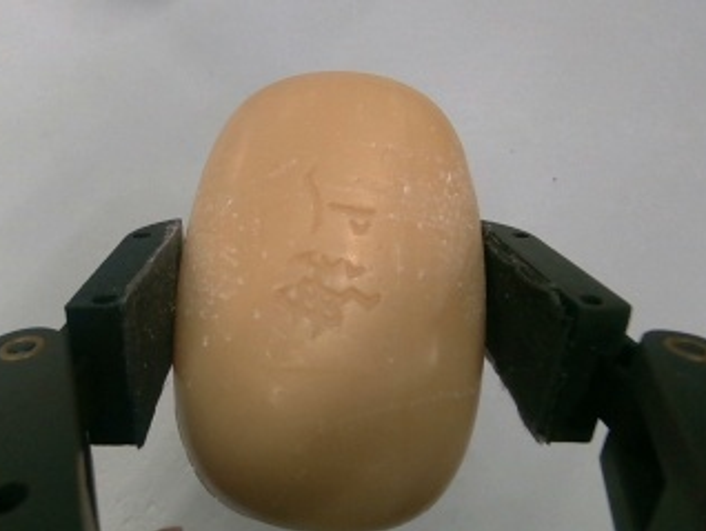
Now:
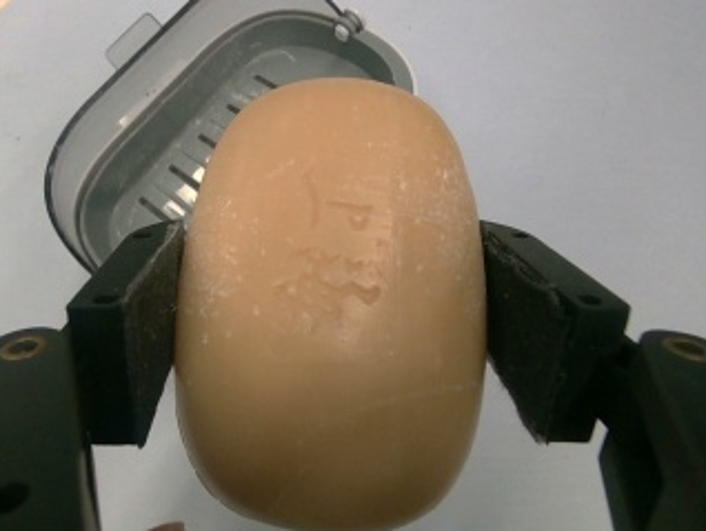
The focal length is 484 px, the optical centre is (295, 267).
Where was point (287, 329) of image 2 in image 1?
moved
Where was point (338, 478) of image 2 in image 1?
moved
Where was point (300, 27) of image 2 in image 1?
out of view
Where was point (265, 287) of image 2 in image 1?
moved
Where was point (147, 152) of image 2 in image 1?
out of view
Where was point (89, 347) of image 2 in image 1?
on the gripper
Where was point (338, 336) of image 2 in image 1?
moved
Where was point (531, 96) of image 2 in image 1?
out of view
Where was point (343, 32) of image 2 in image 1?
out of view
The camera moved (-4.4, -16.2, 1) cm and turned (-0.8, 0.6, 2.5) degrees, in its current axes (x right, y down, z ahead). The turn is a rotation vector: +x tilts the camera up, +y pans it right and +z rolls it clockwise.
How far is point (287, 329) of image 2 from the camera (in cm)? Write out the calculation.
Same point in image 1: it moved, so can't triangulate
Depth by eye ≈ 7.5 cm
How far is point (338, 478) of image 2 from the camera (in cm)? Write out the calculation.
Same point in image 1: it moved, so can't triangulate
Depth by eye ≈ 7.5 cm
